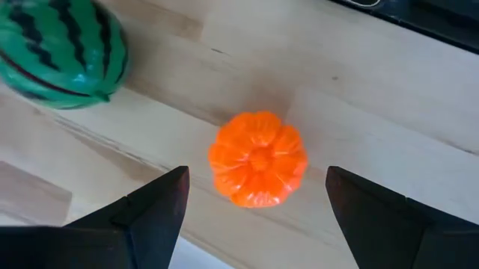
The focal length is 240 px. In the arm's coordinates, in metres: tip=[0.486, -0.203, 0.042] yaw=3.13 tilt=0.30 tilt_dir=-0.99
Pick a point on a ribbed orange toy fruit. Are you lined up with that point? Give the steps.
Ribbed orange toy fruit: at (258, 160)
Going straight down, the gripper lands at: (266, 171)
Offset right in the picture ≈ -0.004 m
Offset up in the picture ≈ 0.006 m
Picture right, in the arm's axes = (cos(yaw), sin(yaw)) = (cos(3.13), sin(3.13)) = (-1.000, 0.012)
Picture up, in the arm's axes = (-sin(yaw), cos(yaw)) = (-0.012, -1.000)
Move = offset right × picture right + offset up × picture up = -0.004 × (-1.000, 0.012) + 0.006 × (-0.012, -1.000) = (0.004, -0.006) m
Goal = tip + move = (0.486, -0.203) + (0.004, -0.006) = (0.490, -0.209) m
Distance to move = √(0.004² + (-0.006)²) = 0.007 m
Lined up (within 0.02 m)? 0.007 < 0.02, so yes
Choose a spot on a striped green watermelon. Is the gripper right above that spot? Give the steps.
Striped green watermelon: at (63, 48)
Going straight down, the gripper lands at: (266, 171)
Offset right in the picture ≈ -0.091 m
Offset up in the picture ≈ 0.059 m
Picture right, in the arm's axes = (cos(yaw), sin(yaw)) = (cos(3.13), sin(3.13)) = (-1.000, 0.012)
Picture up, in the arm's axes = (-sin(yaw), cos(yaw)) = (-0.012, -1.000)
Move = offset right × picture right + offset up × picture up = -0.091 × (-1.000, 0.012) + 0.059 × (-0.012, -1.000) = (0.090, -0.060) m
Goal = tip + move = (0.486, -0.203) + (0.090, -0.060) = (0.576, -0.263) m
Distance to move = √(0.090² + (-0.060)²) = 0.108 m
Lined up (within 0.02 m)? 0.108 ≥ 0.02, so no
